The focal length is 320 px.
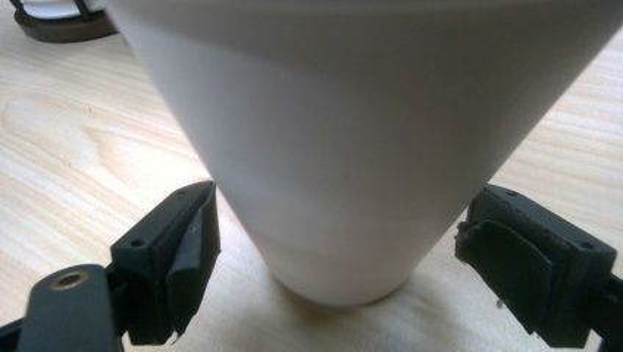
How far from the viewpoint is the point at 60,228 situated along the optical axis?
5.47 inches

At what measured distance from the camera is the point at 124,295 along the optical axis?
60 mm

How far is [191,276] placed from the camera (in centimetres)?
6.6

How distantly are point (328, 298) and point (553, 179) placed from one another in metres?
0.119

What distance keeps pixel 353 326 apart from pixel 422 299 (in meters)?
0.027

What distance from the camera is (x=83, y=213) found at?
144mm

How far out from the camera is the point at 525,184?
0.474 feet

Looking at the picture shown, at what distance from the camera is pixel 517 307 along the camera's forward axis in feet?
0.229

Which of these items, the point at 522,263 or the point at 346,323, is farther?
the point at 346,323

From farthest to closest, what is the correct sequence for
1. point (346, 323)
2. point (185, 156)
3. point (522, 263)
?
point (185, 156) → point (346, 323) → point (522, 263)

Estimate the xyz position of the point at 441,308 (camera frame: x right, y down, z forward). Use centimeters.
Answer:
(4.6, 4.6, 11.1)

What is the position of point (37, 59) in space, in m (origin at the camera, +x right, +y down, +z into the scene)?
(-0.205, -0.088, 0.238)

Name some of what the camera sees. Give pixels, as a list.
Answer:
- cup (353, 147)

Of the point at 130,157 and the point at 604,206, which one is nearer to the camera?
the point at 604,206

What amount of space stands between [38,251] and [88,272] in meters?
0.104

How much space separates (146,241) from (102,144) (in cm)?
14.2

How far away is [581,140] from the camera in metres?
0.161

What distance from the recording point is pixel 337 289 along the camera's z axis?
86mm
